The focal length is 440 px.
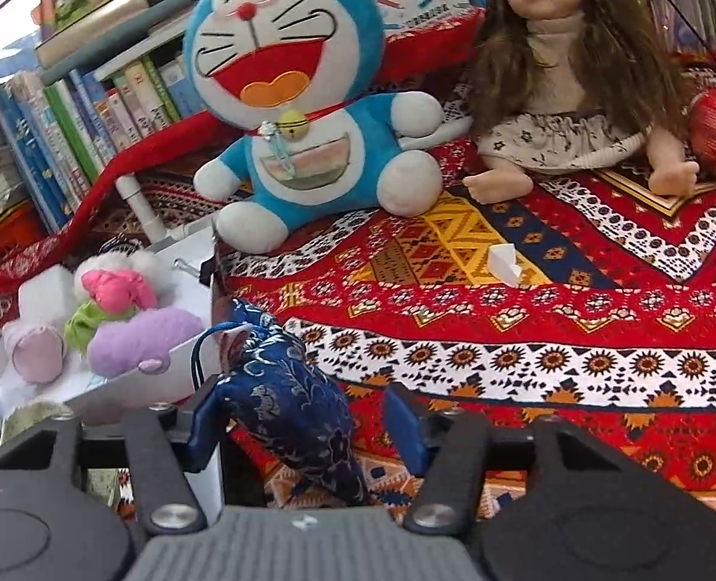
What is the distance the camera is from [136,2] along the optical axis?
406mm

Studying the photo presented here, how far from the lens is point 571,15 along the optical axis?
27.4 cm

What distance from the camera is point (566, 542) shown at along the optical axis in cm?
4.9

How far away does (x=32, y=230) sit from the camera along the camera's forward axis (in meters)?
0.453

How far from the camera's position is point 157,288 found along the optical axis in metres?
0.361

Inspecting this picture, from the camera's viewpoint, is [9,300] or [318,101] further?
[9,300]

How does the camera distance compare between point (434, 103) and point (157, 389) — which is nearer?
point (157, 389)

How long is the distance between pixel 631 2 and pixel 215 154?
44.7 cm

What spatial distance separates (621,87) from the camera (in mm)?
264

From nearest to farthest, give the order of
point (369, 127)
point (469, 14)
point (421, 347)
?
point (421, 347) → point (369, 127) → point (469, 14)

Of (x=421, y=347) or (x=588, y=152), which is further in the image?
(x=588, y=152)

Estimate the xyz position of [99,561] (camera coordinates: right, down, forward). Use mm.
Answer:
(-31, 34, 41)

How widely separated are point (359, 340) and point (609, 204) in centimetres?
19.4

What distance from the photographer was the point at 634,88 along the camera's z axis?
25.6 centimetres

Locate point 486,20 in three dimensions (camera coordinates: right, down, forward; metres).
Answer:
(0.120, -0.235, 0.330)

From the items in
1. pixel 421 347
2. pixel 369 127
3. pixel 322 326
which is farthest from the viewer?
pixel 369 127

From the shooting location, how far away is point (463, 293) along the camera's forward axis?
25.0cm

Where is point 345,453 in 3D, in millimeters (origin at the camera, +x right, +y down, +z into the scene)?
(-3, 51, 135)

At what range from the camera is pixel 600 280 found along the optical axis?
217 mm

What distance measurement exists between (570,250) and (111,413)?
0.957 ft

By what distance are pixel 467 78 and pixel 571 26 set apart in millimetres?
191

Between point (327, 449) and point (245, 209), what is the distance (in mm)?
282

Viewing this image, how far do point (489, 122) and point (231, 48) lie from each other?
21.1 cm
